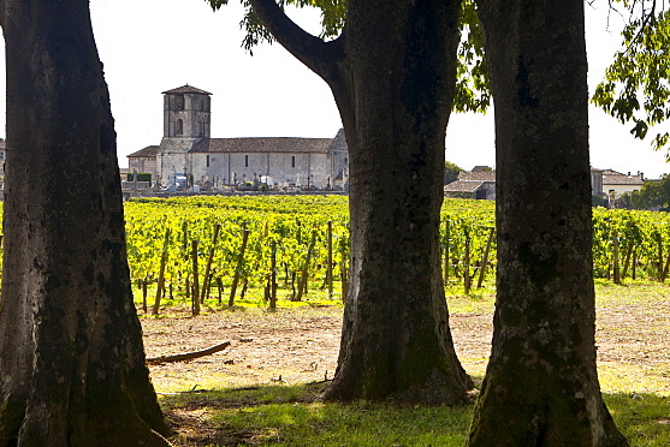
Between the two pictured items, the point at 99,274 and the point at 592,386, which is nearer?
the point at 592,386

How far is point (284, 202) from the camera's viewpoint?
63.1 metres

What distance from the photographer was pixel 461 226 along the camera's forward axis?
24811mm

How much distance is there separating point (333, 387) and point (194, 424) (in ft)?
5.44

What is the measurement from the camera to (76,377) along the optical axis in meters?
7.38

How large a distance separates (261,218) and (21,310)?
62.8 ft

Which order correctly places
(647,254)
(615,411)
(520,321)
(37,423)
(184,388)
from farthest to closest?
1. (647,254)
2. (184,388)
3. (615,411)
4. (37,423)
5. (520,321)

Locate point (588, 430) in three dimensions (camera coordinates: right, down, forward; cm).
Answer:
(140, 114, 541)

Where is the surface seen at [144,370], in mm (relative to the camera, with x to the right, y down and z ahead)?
(-1533, 1185, 7854)

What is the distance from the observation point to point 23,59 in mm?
7621

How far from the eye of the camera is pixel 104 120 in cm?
776

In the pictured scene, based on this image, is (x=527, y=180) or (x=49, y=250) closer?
(x=527, y=180)

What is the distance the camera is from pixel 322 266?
22.1 m

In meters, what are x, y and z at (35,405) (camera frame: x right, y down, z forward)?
(-2.24, 1.36, 7.28)

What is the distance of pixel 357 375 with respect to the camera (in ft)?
31.1

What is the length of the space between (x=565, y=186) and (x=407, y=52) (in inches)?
168

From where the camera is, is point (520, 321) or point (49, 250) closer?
point (520, 321)

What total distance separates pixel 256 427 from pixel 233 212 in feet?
98.2

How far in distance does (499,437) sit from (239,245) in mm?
15440

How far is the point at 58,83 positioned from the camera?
24.5 ft

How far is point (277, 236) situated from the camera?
71.4 feet

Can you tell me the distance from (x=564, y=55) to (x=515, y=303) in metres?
1.44

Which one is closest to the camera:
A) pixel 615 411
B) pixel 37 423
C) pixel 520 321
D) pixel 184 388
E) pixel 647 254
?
pixel 520 321
